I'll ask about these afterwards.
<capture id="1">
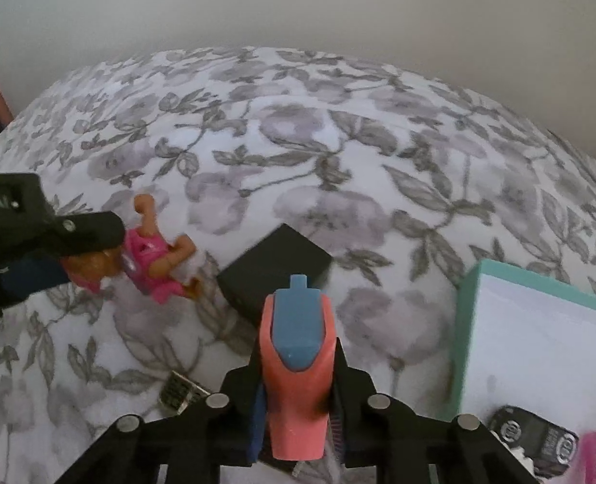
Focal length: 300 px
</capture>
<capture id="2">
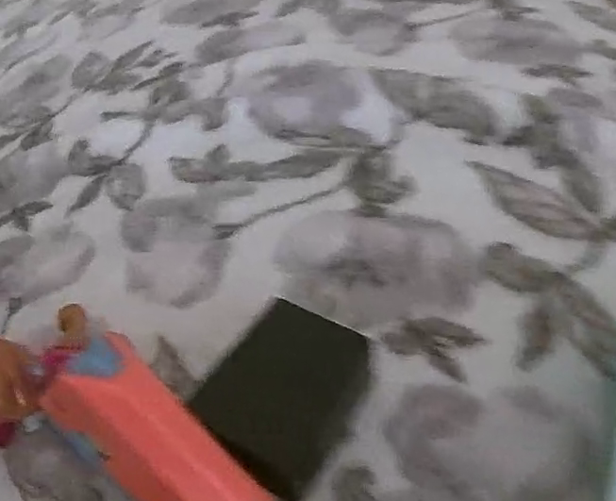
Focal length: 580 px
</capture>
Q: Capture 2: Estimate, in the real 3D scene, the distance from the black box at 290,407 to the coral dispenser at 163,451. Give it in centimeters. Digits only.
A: 3.9
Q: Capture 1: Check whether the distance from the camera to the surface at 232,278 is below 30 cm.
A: yes
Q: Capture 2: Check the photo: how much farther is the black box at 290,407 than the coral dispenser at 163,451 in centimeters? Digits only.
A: 2.1
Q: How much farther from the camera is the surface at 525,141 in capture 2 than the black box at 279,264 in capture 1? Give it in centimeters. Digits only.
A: 9.7
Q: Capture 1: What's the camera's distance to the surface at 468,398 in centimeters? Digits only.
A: 13.0
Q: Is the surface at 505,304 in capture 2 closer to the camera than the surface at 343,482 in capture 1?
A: no
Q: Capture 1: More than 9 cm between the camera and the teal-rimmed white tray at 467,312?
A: yes
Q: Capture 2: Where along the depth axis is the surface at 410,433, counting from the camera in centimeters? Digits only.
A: 17.7
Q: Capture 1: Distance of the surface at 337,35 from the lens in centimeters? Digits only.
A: 35.3
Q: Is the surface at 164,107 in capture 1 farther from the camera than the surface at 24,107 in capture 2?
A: no
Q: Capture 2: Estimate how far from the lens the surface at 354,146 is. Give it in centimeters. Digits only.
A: 26.4
